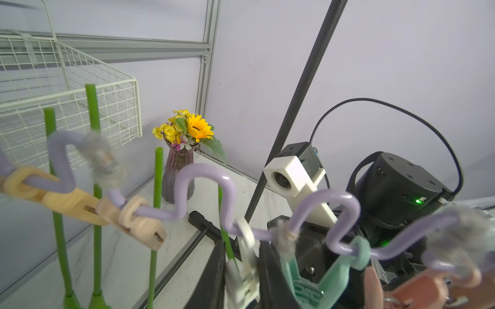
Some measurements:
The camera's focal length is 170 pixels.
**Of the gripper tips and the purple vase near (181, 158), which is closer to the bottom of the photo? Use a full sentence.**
The gripper tips are nearer the bottom of the photo than the purple vase near (181, 158).

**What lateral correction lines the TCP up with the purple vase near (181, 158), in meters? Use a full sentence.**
To line the gripper up with the purple vase near (181, 158), it needs to move 0.171 m to the left.

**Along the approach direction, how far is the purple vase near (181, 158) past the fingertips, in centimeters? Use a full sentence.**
Projected onto the approach axis, the distance from the fingertips to the purple vase near (181, 158) comes to 35.8 cm.

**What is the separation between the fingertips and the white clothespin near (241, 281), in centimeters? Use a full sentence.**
The white clothespin near (241, 281) is located 1.7 cm from the end effector's fingertips.

